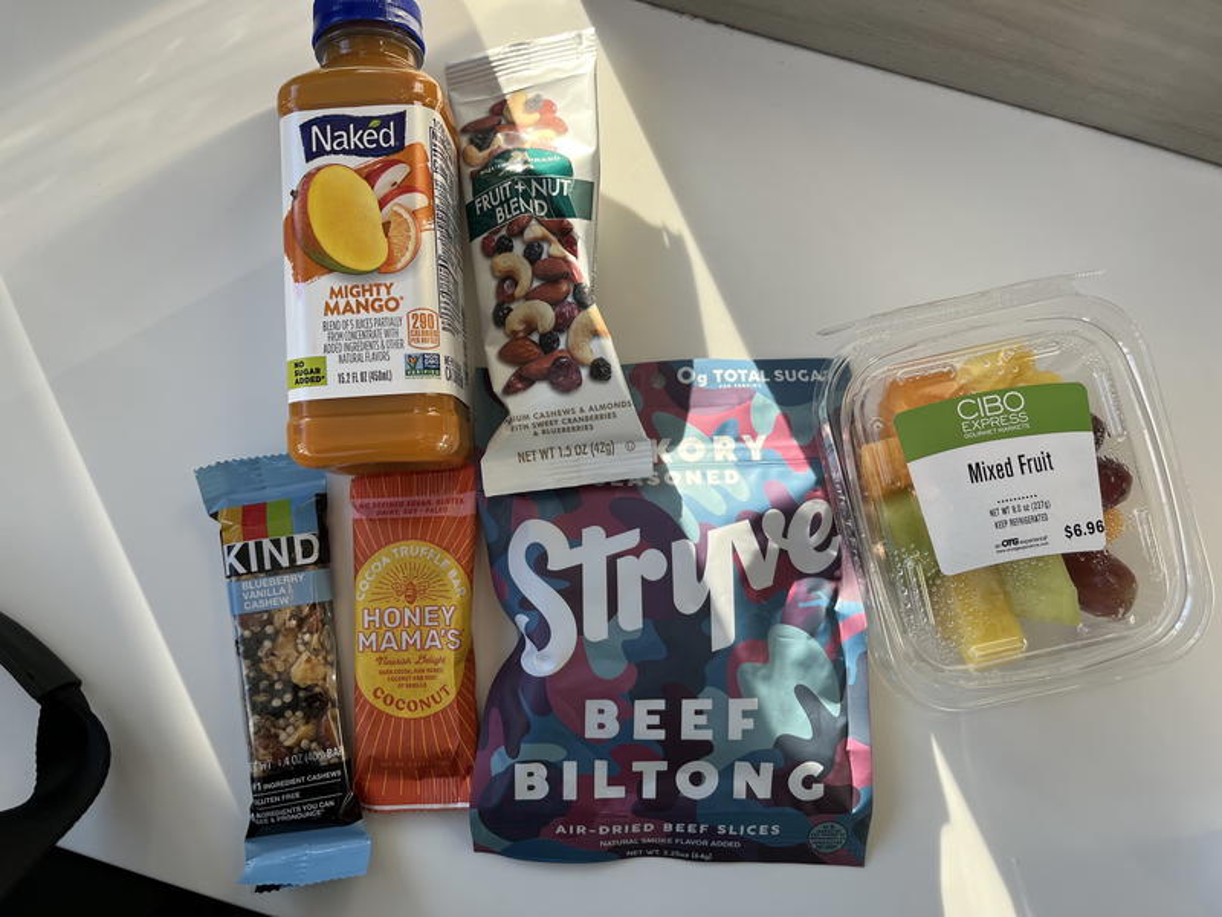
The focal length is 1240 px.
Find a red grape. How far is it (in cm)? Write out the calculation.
Position in the image: (1102, 583)
Edges: (1073, 552), (1129, 610)
Apparent span = √((1129 - 1073)² + (610 - 552)²) = 81 px
True span ≈ 2.7 cm
Distance = focal length × true span / apparent span = 1240 × 2.7 / 81 = 41.3 cm
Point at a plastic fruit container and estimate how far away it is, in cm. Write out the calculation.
Position in the image: (1010, 495)
Edges: (940, 303), (1080, 682)
Apparent span = √((1080 - 940)² + (682 - 303)²) = 404 px
True span ≈ 14.0 cm
Distance = focal length × true span / apparent span = 1240 × 14.0 / 404 = 43.0 cm
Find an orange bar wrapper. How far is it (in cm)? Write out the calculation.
Position in the image: (416, 638)
Edges: (413, 806), (416, 473)
Apparent span = √((416 - 413)² + (806 - 473)²) = 333 px
True span ≈ 11.8 cm
Distance = focal length × true span / apparent span = 1240 × 11.8 / 333 = 43.9 cm
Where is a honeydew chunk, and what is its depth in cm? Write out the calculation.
Position in the image: (908, 532)
Edges: (891, 494), (927, 581)
Apparent span = √((927 - 891)² + (581 - 494)²) = 94 px
True span ≈ 3.3 cm
Distance = focal length × true span / apparent span = 1240 × 3.3 / 94 = 43.5 cm
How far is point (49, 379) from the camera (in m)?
0.47
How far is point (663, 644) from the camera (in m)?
0.44
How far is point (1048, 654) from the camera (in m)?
0.43
